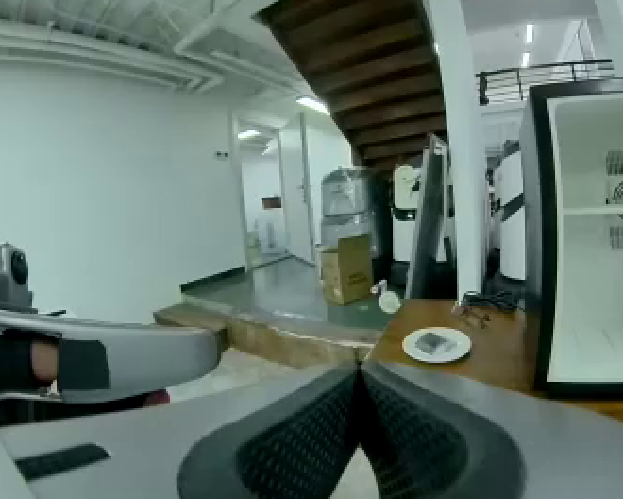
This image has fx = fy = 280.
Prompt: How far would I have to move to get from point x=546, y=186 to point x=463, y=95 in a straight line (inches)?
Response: 52.0 inches.

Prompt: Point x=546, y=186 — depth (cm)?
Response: 40.6 centimeters.

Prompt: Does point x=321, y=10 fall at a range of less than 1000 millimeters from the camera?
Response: No.

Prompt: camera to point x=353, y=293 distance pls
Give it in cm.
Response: 255.4 centimeters.

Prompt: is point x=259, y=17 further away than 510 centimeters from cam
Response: No.

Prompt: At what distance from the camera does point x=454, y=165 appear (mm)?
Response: 1459 millimeters.

